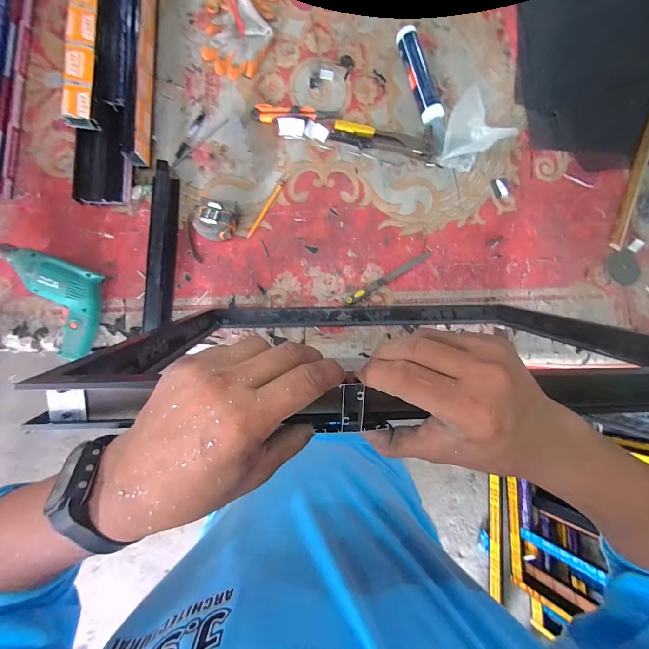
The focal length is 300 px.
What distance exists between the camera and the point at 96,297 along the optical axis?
0.583 meters

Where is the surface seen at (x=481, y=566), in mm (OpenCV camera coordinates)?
(710, 1092, 1338)

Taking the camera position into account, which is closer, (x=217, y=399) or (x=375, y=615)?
(x=217, y=399)

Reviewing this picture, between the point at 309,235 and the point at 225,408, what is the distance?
56.2 centimetres

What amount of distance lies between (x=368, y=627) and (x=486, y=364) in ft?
0.588

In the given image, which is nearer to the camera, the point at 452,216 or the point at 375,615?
the point at 375,615

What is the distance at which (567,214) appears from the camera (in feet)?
2.375

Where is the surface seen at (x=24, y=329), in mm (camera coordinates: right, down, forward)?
(-603, 10, 597)

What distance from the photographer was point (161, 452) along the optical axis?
0.165 meters

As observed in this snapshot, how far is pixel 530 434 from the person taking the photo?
18.2 cm

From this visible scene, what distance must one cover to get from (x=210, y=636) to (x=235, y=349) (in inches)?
7.04

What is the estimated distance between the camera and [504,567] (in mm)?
1335

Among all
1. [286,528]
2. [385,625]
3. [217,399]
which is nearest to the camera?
[217,399]

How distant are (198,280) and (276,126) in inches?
15.55

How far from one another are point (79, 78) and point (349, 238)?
60.4 centimetres

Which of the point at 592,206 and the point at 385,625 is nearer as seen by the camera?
the point at 385,625

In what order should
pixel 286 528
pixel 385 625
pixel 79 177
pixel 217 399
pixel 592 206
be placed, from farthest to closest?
pixel 592 206, pixel 79 177, pixel 286 528, pixel 385 625, pixel 217 399

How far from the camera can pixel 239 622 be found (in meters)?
0.191

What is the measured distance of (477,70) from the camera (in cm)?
75.3

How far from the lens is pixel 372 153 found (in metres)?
0.694

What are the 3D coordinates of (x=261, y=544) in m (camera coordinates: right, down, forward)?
(-0.057, 0.196, 0.265)

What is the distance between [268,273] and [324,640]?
1.882 feet

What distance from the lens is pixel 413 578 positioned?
0.225 m
